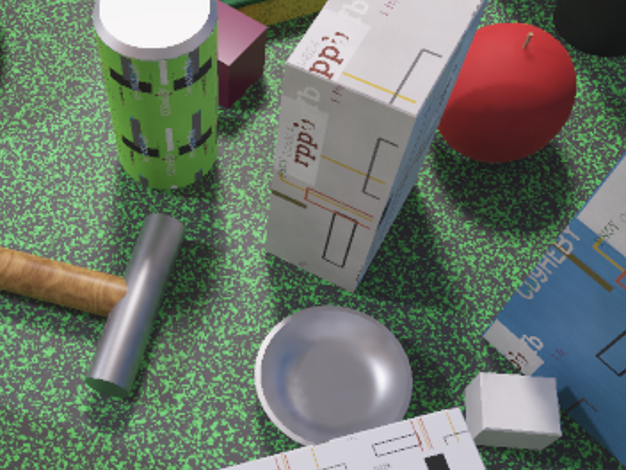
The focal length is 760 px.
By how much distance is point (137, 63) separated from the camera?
395 millimetres

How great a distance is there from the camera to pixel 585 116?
55.8 centimetres

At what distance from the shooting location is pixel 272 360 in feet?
1.406

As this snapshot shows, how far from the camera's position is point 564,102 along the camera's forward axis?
48.2cm

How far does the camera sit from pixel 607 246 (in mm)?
351

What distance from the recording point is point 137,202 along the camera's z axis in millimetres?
487

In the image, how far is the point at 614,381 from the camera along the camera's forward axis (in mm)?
398

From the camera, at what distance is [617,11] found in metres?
0.549
